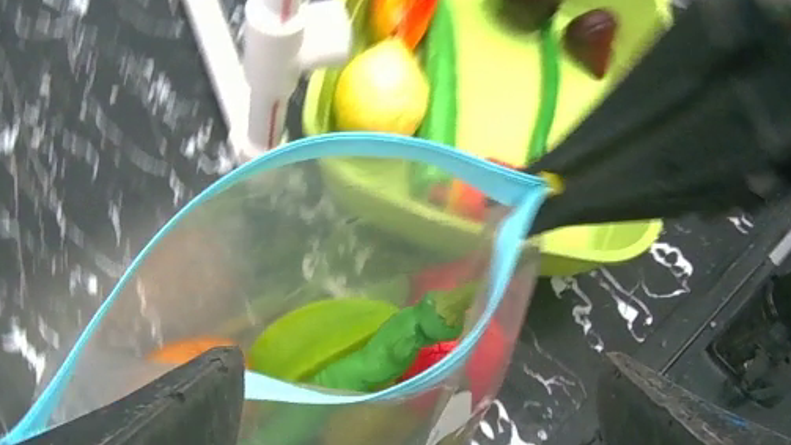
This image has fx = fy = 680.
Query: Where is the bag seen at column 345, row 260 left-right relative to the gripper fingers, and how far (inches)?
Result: 1.3 in to the left
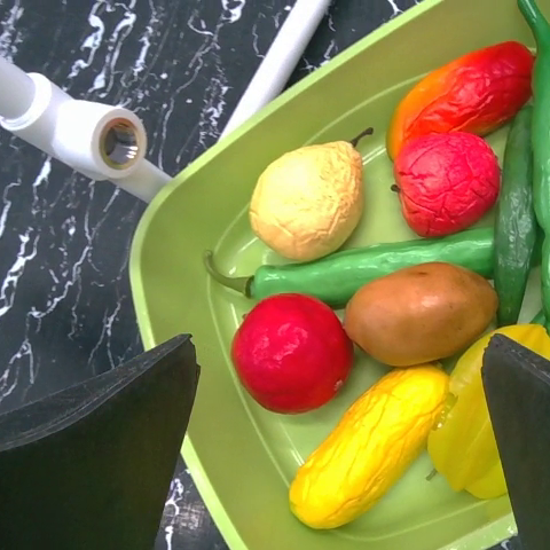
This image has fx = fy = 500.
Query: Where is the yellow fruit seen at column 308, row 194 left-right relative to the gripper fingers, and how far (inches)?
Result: 0.7 in to the left
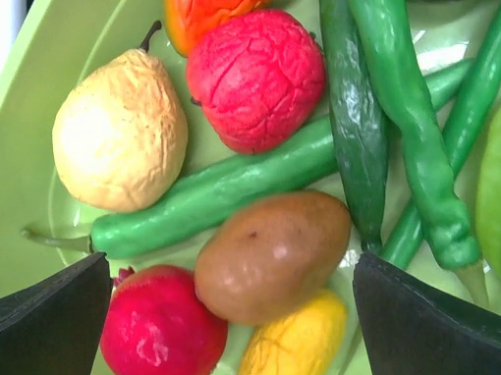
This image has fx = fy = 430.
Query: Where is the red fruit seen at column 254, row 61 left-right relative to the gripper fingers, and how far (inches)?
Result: 0.4 in to the right
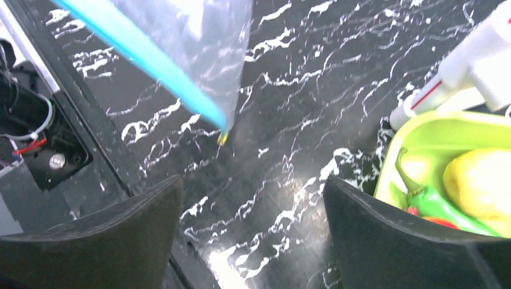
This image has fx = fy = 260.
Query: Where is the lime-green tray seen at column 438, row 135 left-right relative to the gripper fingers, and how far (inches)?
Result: 7.7 in to the right
